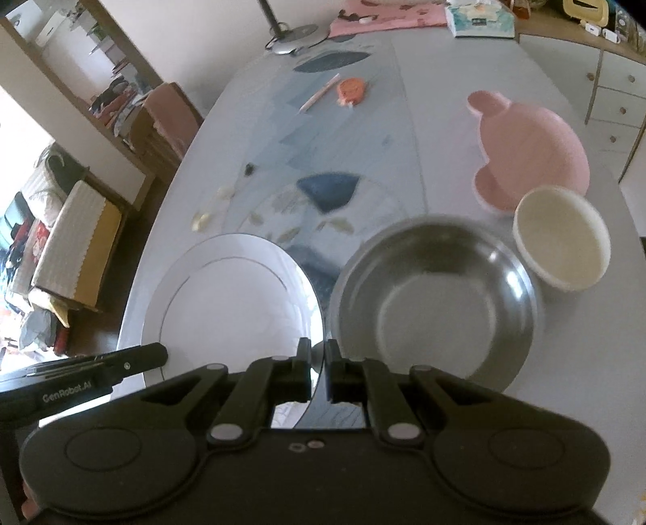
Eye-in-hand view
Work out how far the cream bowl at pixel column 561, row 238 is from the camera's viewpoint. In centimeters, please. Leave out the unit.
24

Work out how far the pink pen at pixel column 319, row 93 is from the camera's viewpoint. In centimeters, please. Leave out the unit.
52

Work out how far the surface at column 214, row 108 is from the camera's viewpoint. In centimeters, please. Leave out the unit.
67

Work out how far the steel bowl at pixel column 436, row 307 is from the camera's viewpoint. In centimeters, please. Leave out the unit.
29

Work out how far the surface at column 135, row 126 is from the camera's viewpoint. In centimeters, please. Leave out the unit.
85

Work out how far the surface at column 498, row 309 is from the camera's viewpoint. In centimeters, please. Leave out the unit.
26

